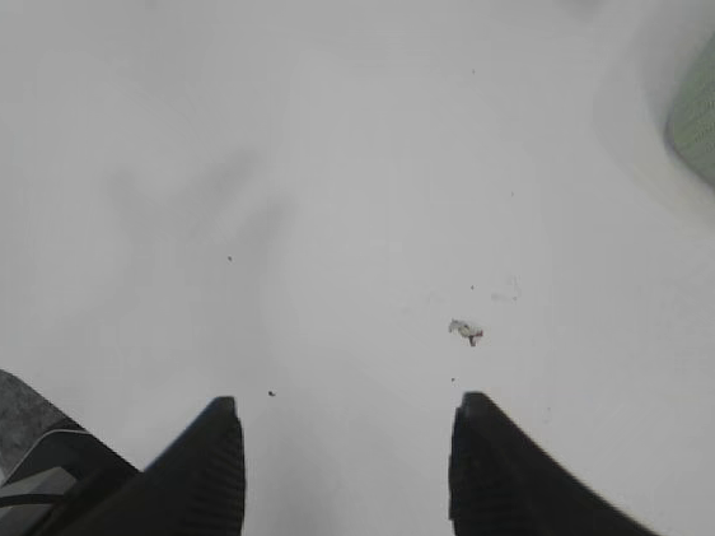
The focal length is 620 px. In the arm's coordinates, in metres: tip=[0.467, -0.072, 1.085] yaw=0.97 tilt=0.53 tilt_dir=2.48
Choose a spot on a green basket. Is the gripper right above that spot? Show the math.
Green basket: at (711, 124)
Spot straight below the gripper: (321, 363)
Error right in the image ≈ 0.255 m
Error up in the image ≈ 0.154 m
Image right, in the arm's axes = (cos(yaw), sin(yaw)) = (cos(0.97), sin(0.97)) = (0.565, 0.825)
Image up, in the arm's axes = (-sin(yaw), cos(yaw)) = (-0.825, 0.565)
Move = error right × image right + error up × image up = 0.255 × (0.565, 0.825) + 0.154 × (-0.825, 0.565) = (0.017, 0.297) m
Goal = tip + move = (0.467, -0.072) + (0.017, 0.297) = (0.484, 0.225) m
Distance to move = √(0.017² + 0.297²) = 0.297 m
Lined up (within 0.02 m)? 0.297 ≥ 0.02, so no
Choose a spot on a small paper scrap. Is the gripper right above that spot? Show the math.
Small paper scrap: at (468, 330)
Spot straight below the gripper: (321, 363)
Error right in the image ≈ 0.104 m
Error up in the image ≈ 0.022 m
Image right, in the arm's axes = (cos(yaw), sin(yaw)) = (cos(0.97), sin(0.97)) = (0.565, 0.825)
Image up, in the arm's axes = (-sin(yaw), cos(yaw)) = (-0.825, 0.565)
Move = error right × image right + error up × image up = 0.104 × (0.565, 0.825) + 0.022 × (-0.825, 0.565) = (0.041, 0.098) m
Goal = tip + move = (0.467, -0.072) + (0.041, 0.098) = (0.508, 0.026) m
Distance to move = √(0.041² + 0.098²) = 0.106 m
Lined up (within 0.02 m)? 0.106 ≥ 0.02, so no
